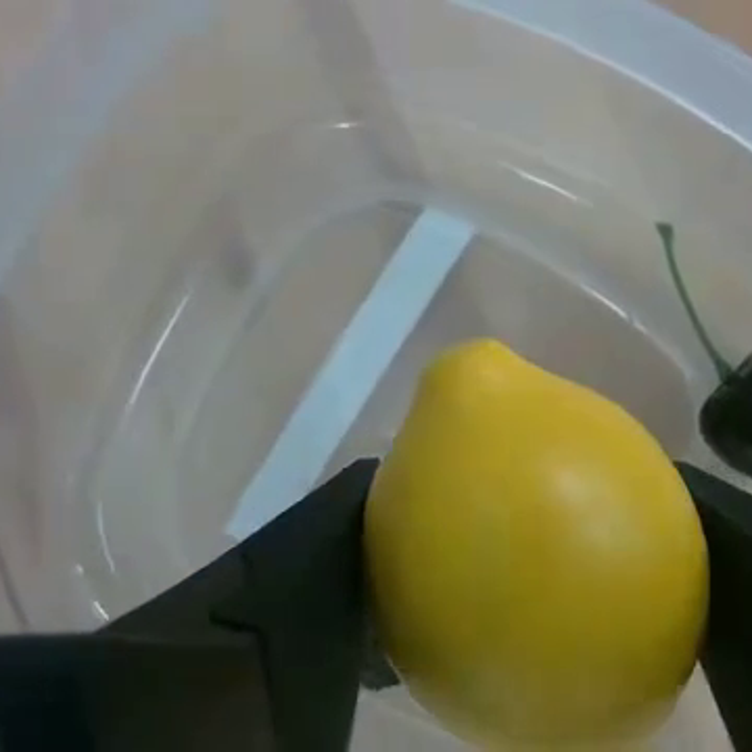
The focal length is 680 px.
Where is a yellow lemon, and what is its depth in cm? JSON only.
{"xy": [527, 546], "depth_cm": 7.2}
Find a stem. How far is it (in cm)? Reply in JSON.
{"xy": [694, 316], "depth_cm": 14.3}
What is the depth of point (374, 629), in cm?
8.8
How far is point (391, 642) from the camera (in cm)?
8.2
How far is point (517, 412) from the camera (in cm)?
7.8
